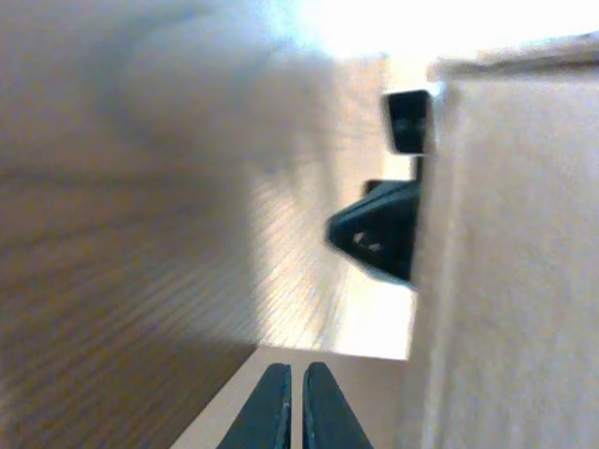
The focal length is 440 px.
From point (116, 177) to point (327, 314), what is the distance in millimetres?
360

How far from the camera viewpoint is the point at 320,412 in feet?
0.23

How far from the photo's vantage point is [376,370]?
0.749 ft

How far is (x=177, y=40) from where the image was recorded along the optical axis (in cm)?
19.4

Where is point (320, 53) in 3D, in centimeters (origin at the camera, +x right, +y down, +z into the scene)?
(2.0, -16.5, 42.8)

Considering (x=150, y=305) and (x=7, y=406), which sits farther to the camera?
(x=150, y=305)

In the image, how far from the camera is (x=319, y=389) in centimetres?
7.9

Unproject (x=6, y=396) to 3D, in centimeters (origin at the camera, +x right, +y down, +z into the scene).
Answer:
(-8.1, 4.8, 12.0)

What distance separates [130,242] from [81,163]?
0.04m

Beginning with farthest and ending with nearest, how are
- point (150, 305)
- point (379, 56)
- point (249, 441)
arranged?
point (379, 56) > point (150, 305) > point (249, 441)

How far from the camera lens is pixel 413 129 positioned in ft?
0.93

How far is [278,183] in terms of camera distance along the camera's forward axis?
32.3 cm

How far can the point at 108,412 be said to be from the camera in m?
0.16

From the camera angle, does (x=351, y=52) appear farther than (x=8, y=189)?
Yes

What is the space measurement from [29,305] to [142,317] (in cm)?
5.4

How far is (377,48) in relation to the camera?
815mm

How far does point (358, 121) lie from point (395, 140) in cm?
36.4

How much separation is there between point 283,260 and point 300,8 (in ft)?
0.67

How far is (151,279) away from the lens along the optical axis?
0.18 meters

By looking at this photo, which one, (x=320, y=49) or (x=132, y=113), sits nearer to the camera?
(x=132, y=113)

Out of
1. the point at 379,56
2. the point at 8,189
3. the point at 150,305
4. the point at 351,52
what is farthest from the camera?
the point at 379,56

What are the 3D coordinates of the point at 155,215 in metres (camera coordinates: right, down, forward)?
(-0.060, -0.004, 0.184)

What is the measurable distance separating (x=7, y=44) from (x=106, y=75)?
37mm
